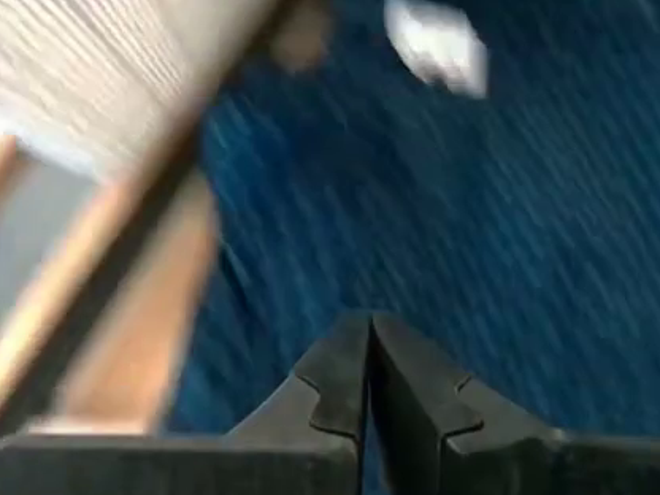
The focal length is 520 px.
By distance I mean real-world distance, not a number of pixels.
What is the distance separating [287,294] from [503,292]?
10.8 centimetres

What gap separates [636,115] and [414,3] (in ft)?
0.441

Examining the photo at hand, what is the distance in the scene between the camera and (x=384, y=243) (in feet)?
0.863

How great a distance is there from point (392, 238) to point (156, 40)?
0.142 m

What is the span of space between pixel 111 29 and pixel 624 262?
25.8 centimetres

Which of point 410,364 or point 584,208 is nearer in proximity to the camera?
point 410,364

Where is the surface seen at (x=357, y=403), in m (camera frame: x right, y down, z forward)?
(0.004, 0.020, 0.067)

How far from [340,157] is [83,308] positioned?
0.156 metres

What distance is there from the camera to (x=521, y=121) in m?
0.274

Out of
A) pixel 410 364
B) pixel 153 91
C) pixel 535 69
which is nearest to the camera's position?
pixel 410 364

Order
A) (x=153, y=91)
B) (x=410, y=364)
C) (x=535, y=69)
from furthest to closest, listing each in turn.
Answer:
(x=535, y=69) > (x=153, y=91) > (x=410, y=364)

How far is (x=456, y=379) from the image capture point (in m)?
0.073

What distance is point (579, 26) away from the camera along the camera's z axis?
0.932ft

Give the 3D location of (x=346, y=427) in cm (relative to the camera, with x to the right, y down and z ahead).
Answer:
(0.2, 2.1, 6.1)

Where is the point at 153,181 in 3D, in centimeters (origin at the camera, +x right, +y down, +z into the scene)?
(-9.7, -3.6, 28.0)

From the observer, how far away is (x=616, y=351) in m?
0.259

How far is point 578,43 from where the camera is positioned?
283 millimetres

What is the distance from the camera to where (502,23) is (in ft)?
0.933

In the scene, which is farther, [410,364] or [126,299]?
[126,299]

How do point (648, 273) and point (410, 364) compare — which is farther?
point (648, 273)

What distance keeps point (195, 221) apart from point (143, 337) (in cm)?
6.7

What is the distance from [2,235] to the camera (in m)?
0.283

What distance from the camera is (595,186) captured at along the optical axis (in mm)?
268
